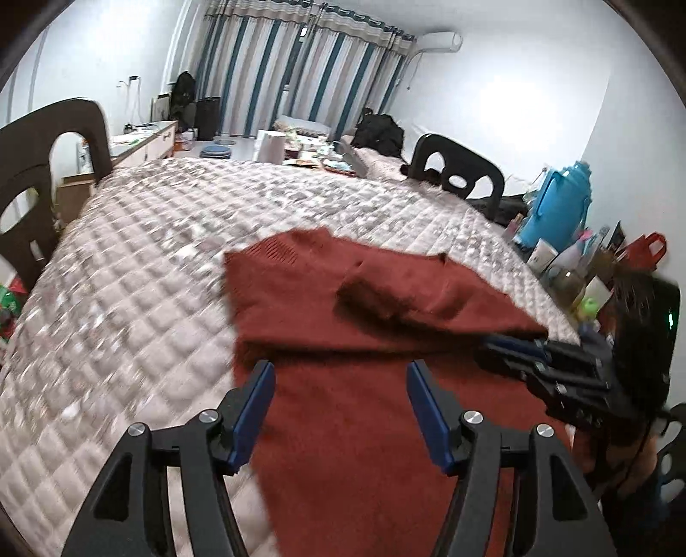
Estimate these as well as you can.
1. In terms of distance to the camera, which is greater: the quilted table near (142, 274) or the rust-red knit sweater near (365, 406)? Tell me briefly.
That's the quilted table.
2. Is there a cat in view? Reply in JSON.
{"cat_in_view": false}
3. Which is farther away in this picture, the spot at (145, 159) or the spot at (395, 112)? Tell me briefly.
The spot at (395, 112) is further away.
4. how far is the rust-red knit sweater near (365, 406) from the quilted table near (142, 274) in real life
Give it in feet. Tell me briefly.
It's about 0.7 ft.
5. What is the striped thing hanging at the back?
It is a set of curtains.
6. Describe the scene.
A rust-red knit garment lies partly folded on a table with a pale quilted cover, with dark gripper fingers in front of it and another gripper at the right. Dark chairs stand around the table, and a blue jug sits among clutter on the right. Behind is a cluttered room with striped curtains and a wall-mounted air conditioner.
